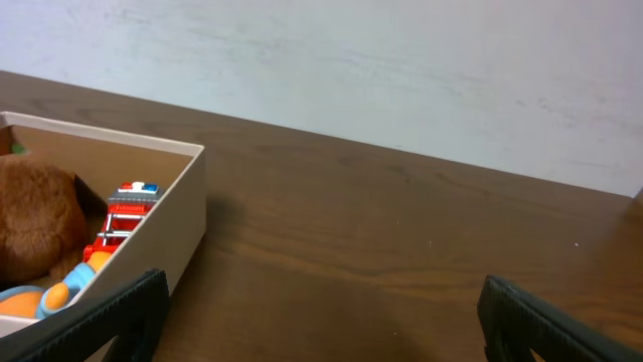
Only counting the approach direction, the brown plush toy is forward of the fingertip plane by 12.9 cm.
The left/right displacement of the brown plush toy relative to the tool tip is 20.6 cm to the left.
